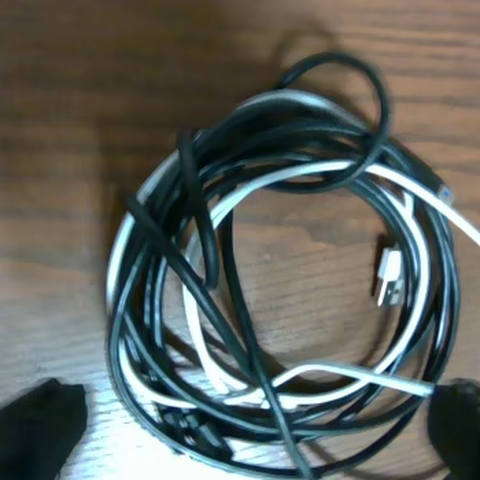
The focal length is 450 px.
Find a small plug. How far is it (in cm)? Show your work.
Location: (388, 287)
Opposite edges: (389, 248), (389, 305)
Apparent size = 305 - 248 = 57 px
Actual size ≈ 2.6 cm
Distance = focal length * actual size / apparent size = 450 * 2.6 / 57 = 20.5 cm
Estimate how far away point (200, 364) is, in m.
0.183
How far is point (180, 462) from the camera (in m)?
0.185
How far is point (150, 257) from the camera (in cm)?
14.7
